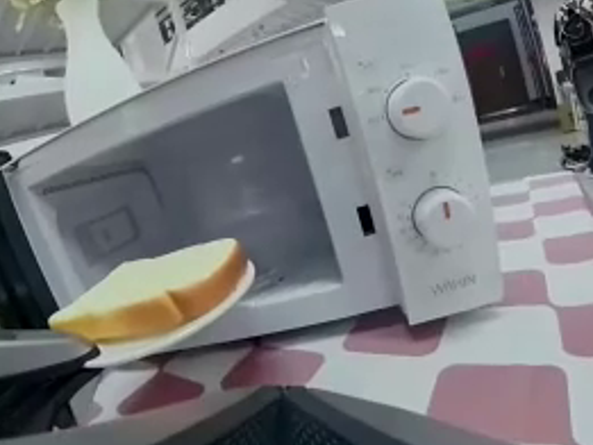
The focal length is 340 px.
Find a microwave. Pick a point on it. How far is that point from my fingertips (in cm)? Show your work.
Where the fingertips would meet: at (269, 384), depth ≈ 10.7 cm
Microwave: at (312, 169), depth ≈ 26.1 cm
Forward = object depth - fingertip depth = 26.1 - 10.7 = 15.4 cm
Right of the fingertips ≈ 2.4 cm
Down from the fingertips ≈ -9.4 cm
Distance = √(forward² + right² + down²) = √(15.4² + 2.4² + (-9.4)²) = 18.2 cm
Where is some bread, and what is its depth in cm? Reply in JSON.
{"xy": [162, 289], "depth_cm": 20.7}
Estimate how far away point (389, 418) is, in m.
0.084
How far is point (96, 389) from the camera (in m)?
0.318
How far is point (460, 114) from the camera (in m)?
0.205
